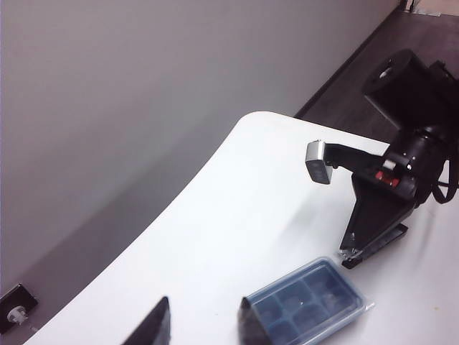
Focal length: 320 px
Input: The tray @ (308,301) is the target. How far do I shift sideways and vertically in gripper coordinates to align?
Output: 3.3 in to the right, 8.0 in down
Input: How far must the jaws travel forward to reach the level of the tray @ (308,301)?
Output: 6.7 in
